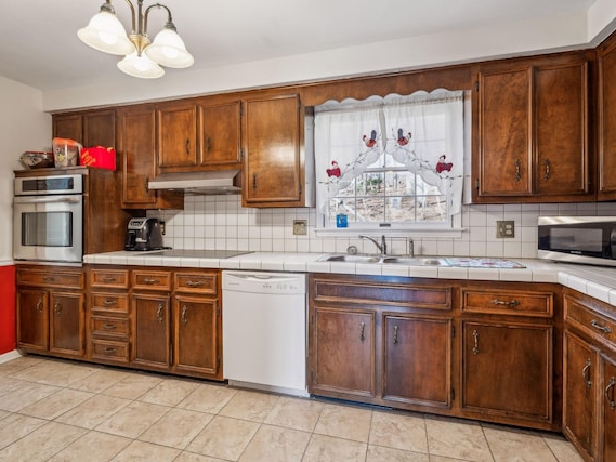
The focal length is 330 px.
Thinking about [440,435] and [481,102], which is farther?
[481,102]

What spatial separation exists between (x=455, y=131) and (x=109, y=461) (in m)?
2.86

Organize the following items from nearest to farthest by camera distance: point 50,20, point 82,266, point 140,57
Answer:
point 140,57 < point 50,20 < point 82,266

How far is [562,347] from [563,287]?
32 cm

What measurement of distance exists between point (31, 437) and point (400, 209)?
8.80ft

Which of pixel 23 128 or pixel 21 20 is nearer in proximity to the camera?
pixel 21 20

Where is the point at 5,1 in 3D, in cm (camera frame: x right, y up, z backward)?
(-168, 128, -188)

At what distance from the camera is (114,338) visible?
8.58 ft

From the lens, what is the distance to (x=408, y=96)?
243 cm

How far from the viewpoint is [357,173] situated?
8.61 feet

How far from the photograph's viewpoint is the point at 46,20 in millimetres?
2055

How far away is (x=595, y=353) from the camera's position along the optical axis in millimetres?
1421

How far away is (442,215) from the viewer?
2498mm

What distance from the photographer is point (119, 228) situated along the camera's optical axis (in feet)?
9.78

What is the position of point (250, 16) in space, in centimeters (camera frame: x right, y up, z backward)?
(-34, 129, -200)

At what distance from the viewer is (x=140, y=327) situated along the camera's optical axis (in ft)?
8.33

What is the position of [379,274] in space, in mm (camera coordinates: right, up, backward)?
(429, -259, -1976)

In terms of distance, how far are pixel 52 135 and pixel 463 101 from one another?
145 inches

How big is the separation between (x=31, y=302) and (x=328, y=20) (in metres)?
3.21

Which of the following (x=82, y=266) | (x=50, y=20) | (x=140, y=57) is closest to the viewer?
(x=140, y=57)

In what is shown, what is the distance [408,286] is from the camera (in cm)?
195

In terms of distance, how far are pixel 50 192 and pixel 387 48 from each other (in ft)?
9.27

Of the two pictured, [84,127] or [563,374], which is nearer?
[563,374]
